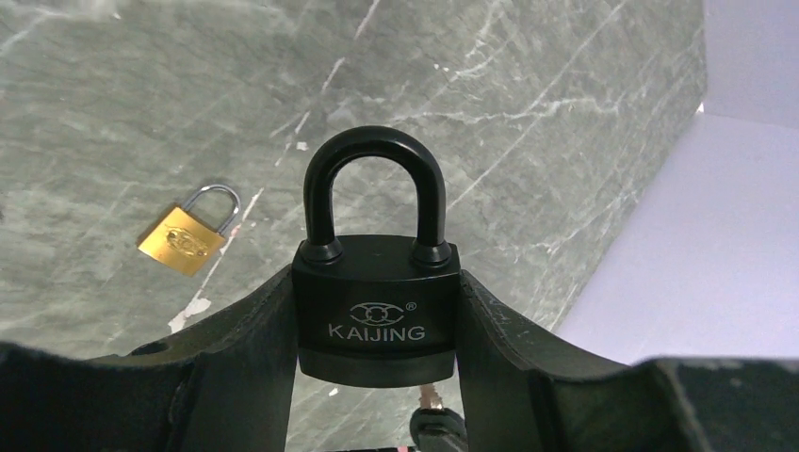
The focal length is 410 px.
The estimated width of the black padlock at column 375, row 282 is 5.2 cm.
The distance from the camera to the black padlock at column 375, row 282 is 12.0 cm.
